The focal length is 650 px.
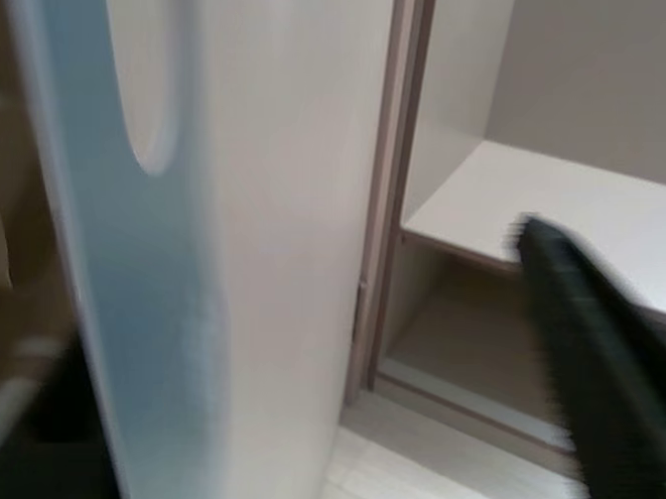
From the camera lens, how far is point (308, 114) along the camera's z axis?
0.542m

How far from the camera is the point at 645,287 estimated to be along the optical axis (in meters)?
1.014

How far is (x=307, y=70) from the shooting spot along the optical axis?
514mm

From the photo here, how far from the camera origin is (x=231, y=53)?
354 mm

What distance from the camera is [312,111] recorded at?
0.555 m

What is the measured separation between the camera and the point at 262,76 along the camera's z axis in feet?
1.365

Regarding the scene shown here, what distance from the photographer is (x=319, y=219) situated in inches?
26.39

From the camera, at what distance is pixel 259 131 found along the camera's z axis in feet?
1.402
